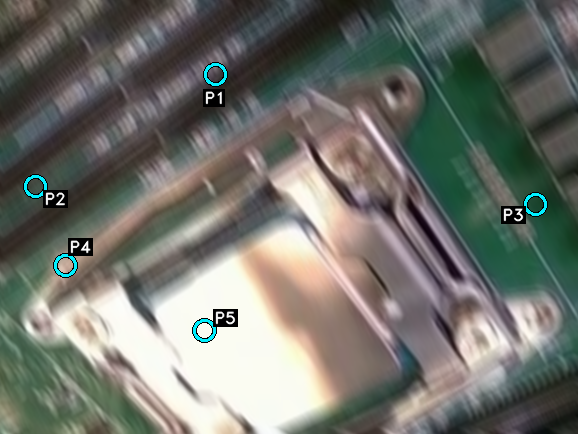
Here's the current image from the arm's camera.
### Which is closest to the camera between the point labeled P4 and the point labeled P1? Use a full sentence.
Between the point labeled P4 and the point labeled P1, the one closer to the camera is the point labeled P1.

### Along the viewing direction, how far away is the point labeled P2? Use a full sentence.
The point labeled P2 lies at roughly 145 millimetres from the camera.

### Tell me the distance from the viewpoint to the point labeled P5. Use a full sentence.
Looking through the camera, the point labeled P5 is about 147 millimetres away.

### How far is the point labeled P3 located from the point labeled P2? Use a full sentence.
In the real scene, the point labeled P3 and the point labeled P2 are separated by 99 millimetres, point to point.

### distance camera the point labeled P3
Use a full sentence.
The camera is separated from the point labeled P3 by 136 millimetres.

